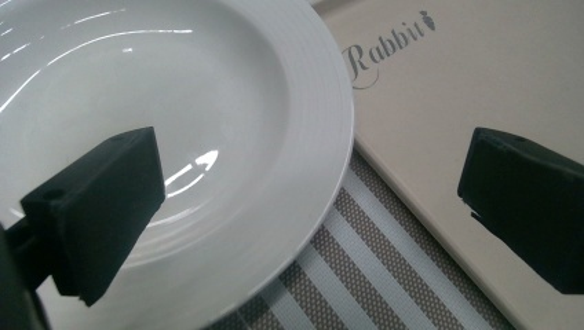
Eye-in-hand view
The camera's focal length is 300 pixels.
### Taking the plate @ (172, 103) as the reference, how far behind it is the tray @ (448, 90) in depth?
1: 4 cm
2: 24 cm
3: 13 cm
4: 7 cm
1

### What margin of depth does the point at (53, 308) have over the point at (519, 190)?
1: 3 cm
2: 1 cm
1

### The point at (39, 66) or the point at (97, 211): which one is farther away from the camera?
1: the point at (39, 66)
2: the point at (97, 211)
1

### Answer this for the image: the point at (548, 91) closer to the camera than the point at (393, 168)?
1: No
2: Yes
1

